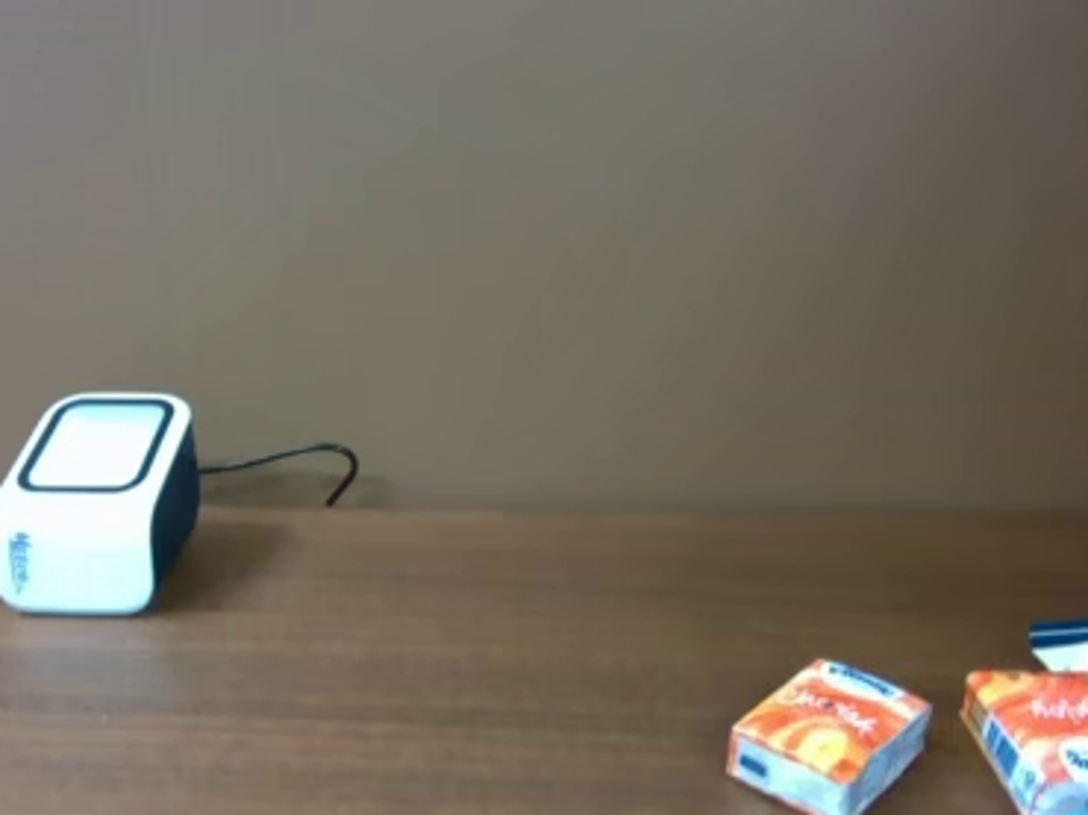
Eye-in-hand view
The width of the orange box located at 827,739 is 5.8 cm.
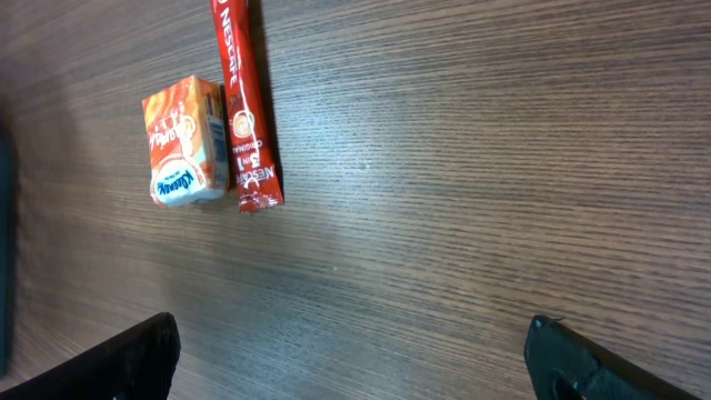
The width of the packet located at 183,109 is 5.1 cm.
